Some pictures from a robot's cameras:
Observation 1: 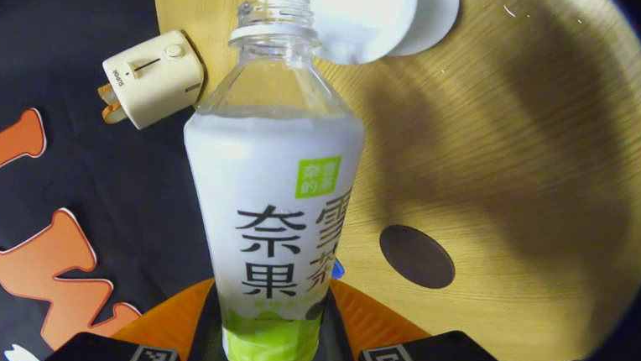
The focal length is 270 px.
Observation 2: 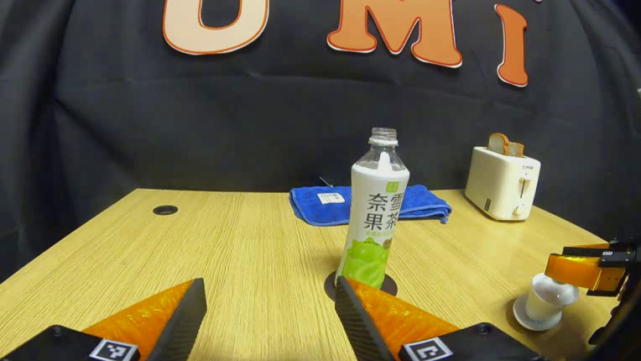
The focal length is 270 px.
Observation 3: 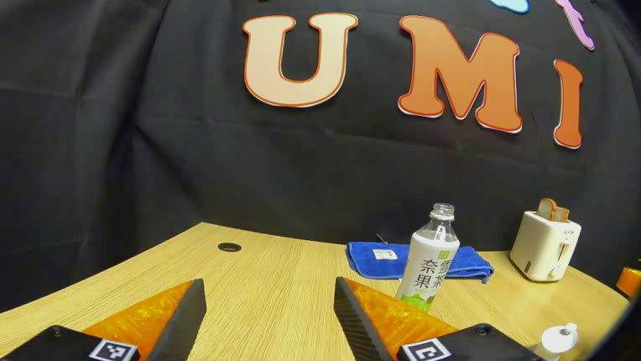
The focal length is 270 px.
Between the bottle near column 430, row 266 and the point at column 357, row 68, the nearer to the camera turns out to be the bottle near column 430, row 266.
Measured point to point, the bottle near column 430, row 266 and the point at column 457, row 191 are 54.0 cm apart.
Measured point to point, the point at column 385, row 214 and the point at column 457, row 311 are 38.7 cm apart.
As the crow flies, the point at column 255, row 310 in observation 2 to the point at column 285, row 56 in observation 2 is 63.2 cm.
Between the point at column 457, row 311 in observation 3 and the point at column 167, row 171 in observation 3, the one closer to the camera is the point at column 457, row 311 in observation 3.
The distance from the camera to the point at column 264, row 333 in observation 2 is 24.3 cm.
